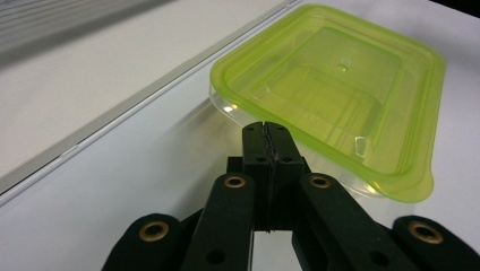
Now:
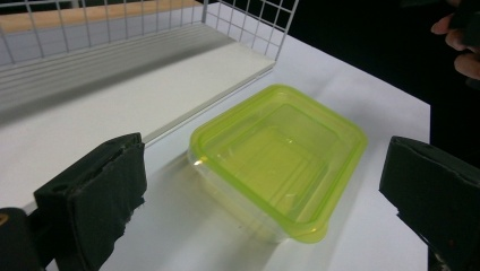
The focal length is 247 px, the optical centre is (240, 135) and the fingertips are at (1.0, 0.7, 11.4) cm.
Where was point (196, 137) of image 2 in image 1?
[217, 73]
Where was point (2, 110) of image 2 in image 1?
[2, 51]
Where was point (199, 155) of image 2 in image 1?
[229, 96]
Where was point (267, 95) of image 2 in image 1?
[301, 18]
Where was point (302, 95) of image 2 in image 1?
[345, 14]
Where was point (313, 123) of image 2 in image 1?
[364, 48]
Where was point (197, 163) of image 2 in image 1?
[228, 107]
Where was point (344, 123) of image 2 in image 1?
[408, 43]
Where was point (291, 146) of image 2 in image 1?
[334, 83]
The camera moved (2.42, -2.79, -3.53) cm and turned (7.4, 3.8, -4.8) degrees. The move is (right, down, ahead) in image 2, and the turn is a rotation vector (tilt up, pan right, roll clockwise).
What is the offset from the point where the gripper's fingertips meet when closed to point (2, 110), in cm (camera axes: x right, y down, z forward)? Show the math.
In image 1: (2, 51)
Lens distortion: small
With the camera's turn undone = (2, 51) rotated by (-7.4, -3.8, 4.8) degrees = (-14, 60)
Disparity in y = 60 - 110 = -50 px
Pixels from centre = 60 - 135 = -75 px
Depth = (focal length × move down - pixels from centre × move ahead) / disparity = (247 × (-2.79) - (-75) × (-3.53)) / (-50) = (-689.13 - 264.75) / (-50) = -953.88 / (-50) = 19.1 cm
Right of the camera ≈ -18.6 cm
Down from the camera ≈ -2.0 cm
Offset = (right, down, depth) - fingertips = (-18.6, -2.0, 19.1) - (1.0, 0.7, 11.4) = (-19.6, -2.7, 7.7) cm
Would closing now pinch that exact spot? no
